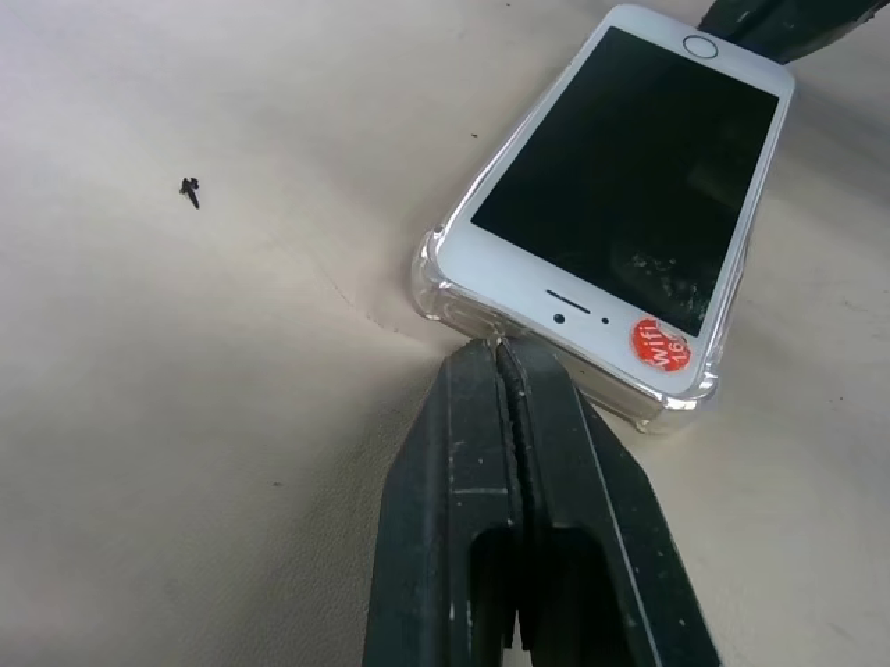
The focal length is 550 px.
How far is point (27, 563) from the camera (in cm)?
7.8
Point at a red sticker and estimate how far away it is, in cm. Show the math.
Position in the image: (659, 343)
Endpoints: (633, 328), (684, 366)
Span in the image = √((684 − 633)² + (366 − 328)²) = 64 px
Physical span ≈ 1.2 cm
Depth = focal length × physical span ÷ span in the image = 550 × 1.2 ÷ 64 = 10.3 cm
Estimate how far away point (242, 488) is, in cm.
8.7
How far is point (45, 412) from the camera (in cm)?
8.8
